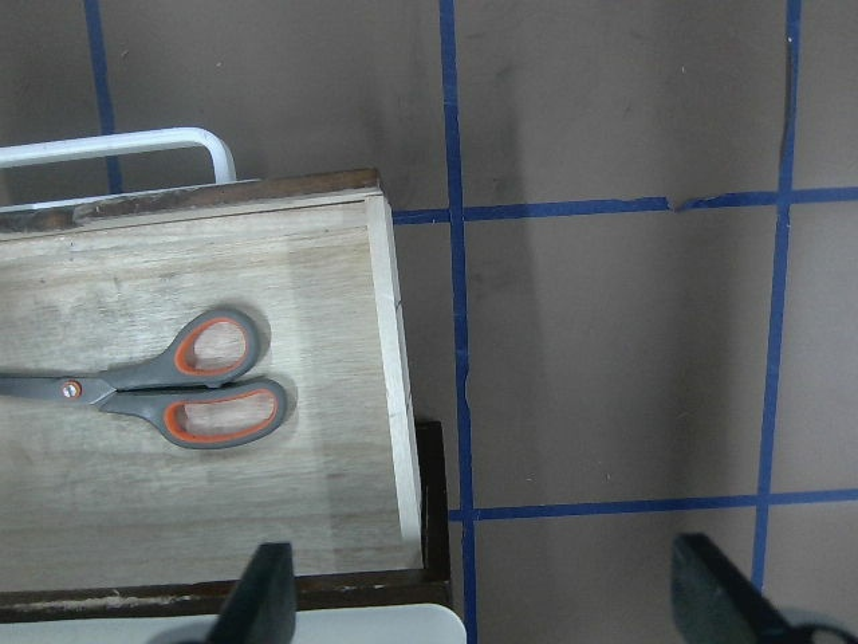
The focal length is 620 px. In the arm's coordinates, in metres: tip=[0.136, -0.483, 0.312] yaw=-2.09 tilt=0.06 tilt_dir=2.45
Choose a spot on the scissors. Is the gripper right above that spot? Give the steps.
Scissors: pixel (177, 389)
Where the gripper would land: (453, 335)
Offset right in the image ≈ -0.161 m
Offset up in the image ≈ -0.009 m
Image right, in the arm's axes = (cos(yaw), sin(yaw)) = (cos(-2.09), sin(-2.09)) = (-0.496, -0.868)
Image up, in the arm's axes = (-sin(yaw), cos(yaw)) = (0.868, -0.496)
Move = offset right × image right + offset up × image up = -0.161 × (-0.496, -0.868) + (-0.009) × (0.868, -0.496) = (0.072, 0.144) m
Target = tip + move = (0.136, -0.483) + (0.072, 0.144) = (0.208, -0.339) m
Distance to move = √(0.072² + 0.144²) = 0.161 m
Lined up (within 0.02 m)? 0.161 ≥ 0.02, so no
